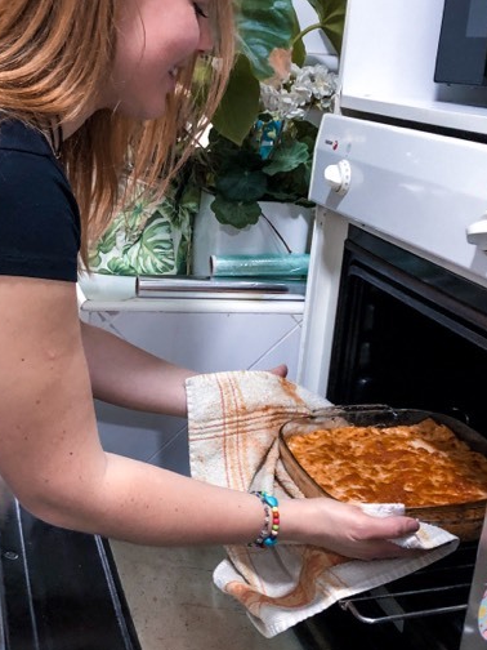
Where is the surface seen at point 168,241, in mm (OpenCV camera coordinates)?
(-146, -160, 1653)

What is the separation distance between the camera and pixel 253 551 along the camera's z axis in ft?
2.86

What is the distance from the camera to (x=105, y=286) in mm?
1380

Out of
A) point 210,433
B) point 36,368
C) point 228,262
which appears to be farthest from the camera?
point 228,262

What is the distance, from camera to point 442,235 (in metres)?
0.85

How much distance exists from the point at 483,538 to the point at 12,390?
37 cm

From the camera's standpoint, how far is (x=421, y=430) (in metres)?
1.02

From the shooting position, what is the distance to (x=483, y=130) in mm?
822

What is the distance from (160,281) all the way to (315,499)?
0.66m

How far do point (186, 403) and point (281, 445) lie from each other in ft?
0.54

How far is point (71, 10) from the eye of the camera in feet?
2.33

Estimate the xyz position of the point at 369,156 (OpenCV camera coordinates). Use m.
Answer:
(0.14, -0.19, 1.00)

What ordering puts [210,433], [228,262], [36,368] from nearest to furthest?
[36,368], [210,433], [228,262]

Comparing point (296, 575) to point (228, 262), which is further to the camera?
point (228, 262)

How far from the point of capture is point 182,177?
1.63 metres

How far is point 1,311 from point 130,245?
0.98m

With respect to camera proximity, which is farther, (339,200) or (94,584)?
(339,200)

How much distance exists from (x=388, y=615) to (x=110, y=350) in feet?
1.53

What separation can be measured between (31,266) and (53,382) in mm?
98

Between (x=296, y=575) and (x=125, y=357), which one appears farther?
(x=125, y=357)

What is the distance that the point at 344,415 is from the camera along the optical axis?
3.44ft

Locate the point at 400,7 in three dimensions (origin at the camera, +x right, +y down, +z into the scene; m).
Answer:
(0.20, -0.40, 1.10)

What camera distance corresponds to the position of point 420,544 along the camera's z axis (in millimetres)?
793
